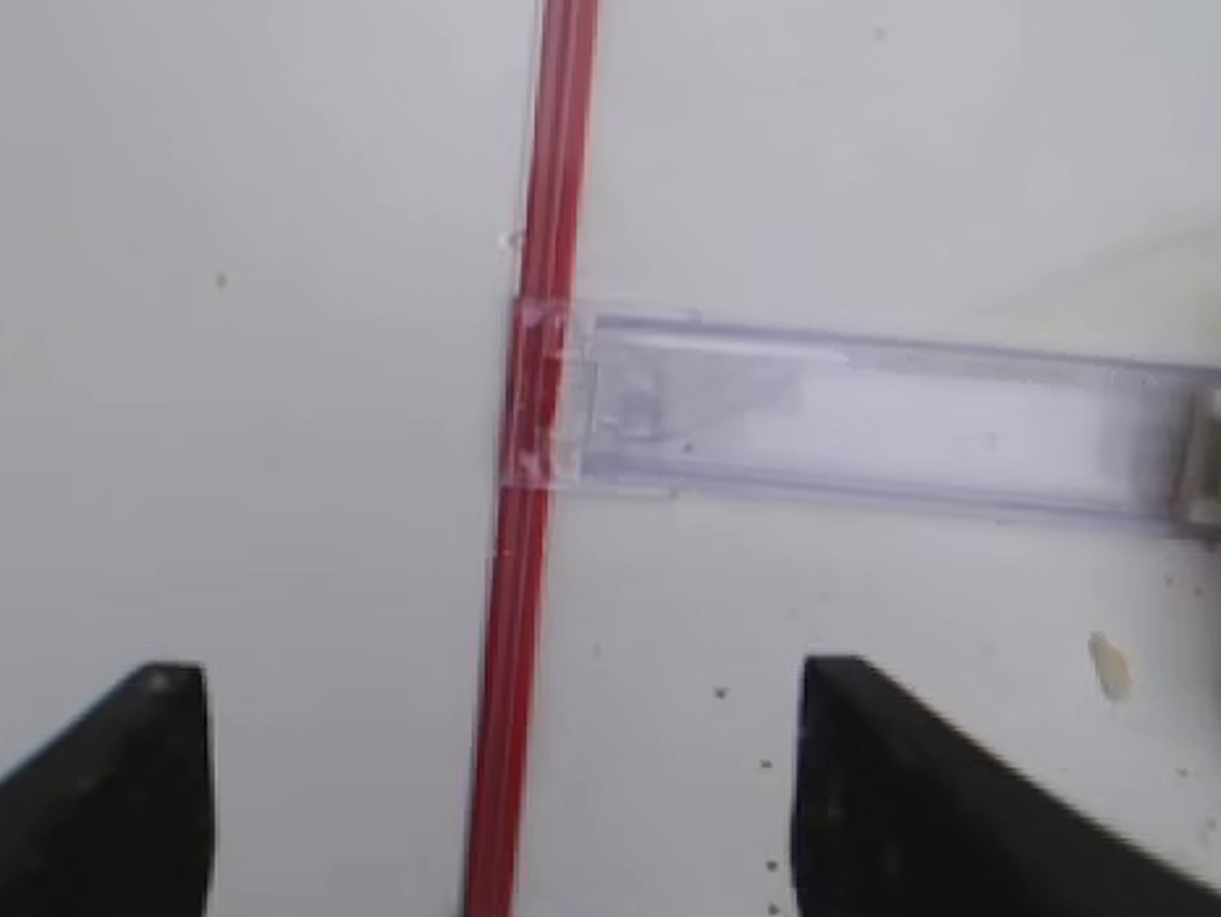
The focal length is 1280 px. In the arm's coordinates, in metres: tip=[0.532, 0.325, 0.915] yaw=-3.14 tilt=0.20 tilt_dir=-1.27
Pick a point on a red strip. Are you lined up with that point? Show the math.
Red strip: pixel (533, 520)
Where the gripper would land: (536, 466)
Offset right in the picture ~ 0.000 m
Offset up in the picture ~ -0.011 m
Picture right, in the arm's axes = (cos(yaw), sin(yaw)) = (cos(-3.14), sin(-3.14)) = (-1.000, -0.002)
Picture up, in the arm's axes = (-sin(yaw), cos(yaw)) = (0.002, -1.000)
Move = offset right * picture right + offset up * picture up = 0.000 * (-1.000, -0.002) + (-0.011) * (0.002, -1.000) = (0.000, 0.011) m
New position = tip + move = (0.532, 0.325) + (0.000, 0.011) = (0.532, 0.336) m
Distance to move = sqrt(0.000**2 + 0.011**2) = 0.011 m
Lined up (within 0.02 m)? 0.011 < 0.02, so yes
